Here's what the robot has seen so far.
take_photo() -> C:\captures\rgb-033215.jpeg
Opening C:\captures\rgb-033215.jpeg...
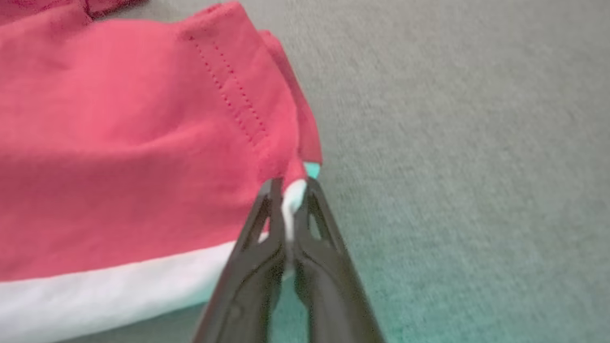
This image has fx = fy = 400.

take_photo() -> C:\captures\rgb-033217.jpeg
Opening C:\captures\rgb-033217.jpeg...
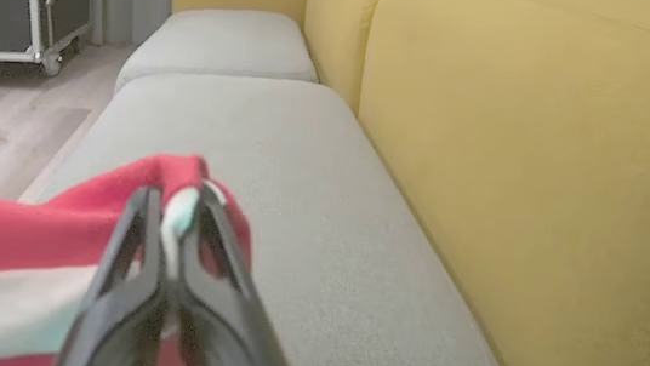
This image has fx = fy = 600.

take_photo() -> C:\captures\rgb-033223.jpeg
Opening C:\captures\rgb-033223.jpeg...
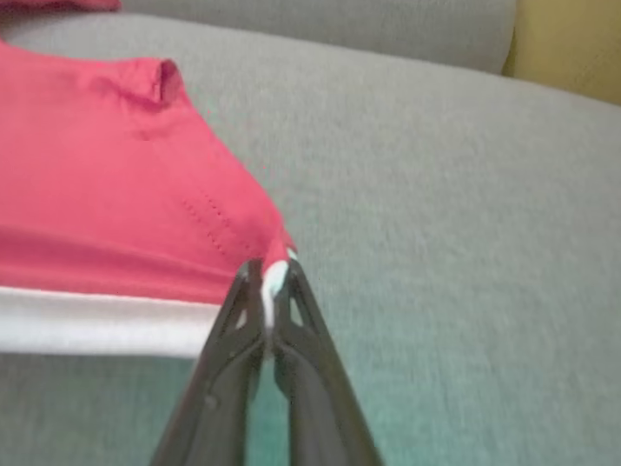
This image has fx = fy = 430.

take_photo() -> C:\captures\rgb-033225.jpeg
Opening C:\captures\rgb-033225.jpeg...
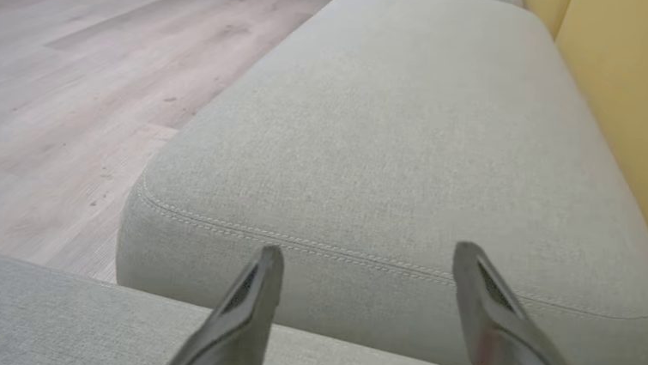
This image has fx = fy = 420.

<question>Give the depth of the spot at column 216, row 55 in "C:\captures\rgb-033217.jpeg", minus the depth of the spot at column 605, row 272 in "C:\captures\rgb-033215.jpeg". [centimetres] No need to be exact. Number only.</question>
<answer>155</answer>
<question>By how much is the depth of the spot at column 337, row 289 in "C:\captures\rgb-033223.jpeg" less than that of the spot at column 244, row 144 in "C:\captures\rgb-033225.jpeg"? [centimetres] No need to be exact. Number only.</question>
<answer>30</answer>
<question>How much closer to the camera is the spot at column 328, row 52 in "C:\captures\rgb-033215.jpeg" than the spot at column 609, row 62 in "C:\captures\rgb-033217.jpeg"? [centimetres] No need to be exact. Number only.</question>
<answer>40</answer>
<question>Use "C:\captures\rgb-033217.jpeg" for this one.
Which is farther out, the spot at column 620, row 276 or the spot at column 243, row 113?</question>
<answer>spot at column 243, row 113</answer>
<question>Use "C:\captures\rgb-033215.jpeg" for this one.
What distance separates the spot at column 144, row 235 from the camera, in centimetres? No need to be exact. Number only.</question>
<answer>11</answer>
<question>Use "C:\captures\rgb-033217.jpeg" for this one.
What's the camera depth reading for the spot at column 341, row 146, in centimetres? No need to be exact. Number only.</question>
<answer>109</answer>
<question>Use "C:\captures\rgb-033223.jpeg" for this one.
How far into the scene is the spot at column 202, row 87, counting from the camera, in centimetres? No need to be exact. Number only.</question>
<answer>19</answer>
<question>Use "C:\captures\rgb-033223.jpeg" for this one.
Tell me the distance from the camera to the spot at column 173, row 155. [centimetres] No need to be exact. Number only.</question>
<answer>16</answer>
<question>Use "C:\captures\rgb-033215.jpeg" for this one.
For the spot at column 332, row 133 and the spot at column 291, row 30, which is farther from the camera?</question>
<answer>spot at column 291, row 30</answer>
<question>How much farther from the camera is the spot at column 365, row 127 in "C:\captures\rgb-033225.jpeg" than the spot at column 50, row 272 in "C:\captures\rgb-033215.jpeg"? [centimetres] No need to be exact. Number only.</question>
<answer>38</answer>
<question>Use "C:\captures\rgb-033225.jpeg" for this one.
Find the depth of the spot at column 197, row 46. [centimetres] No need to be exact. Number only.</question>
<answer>163</answer>
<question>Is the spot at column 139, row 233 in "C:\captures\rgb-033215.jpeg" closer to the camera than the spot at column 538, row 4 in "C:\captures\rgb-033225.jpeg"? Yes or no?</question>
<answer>Yes</answer>
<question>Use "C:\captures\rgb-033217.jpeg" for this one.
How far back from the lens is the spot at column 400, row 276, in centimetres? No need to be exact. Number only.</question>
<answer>72</answer>
